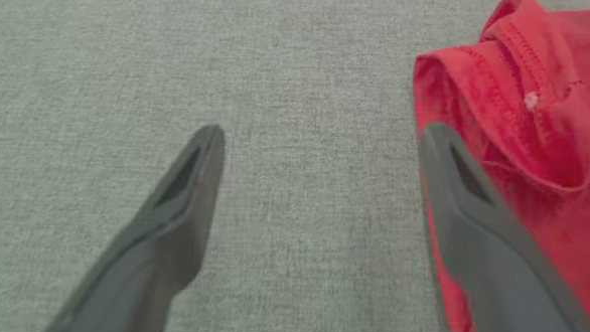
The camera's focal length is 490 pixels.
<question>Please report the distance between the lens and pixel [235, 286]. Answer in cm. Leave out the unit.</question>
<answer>16</answer>
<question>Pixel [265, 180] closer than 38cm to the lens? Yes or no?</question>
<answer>Yes.</answer>
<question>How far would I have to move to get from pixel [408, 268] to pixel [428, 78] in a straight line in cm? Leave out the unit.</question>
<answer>8</answer>
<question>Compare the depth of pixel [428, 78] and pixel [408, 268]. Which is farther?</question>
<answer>pixel [428, 78]</answer>
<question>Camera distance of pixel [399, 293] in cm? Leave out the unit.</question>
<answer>16</answer>
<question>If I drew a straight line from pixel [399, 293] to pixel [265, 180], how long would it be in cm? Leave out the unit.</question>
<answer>6</answer>
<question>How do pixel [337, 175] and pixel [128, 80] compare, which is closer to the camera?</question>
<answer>pixel [337, 175]</answer>
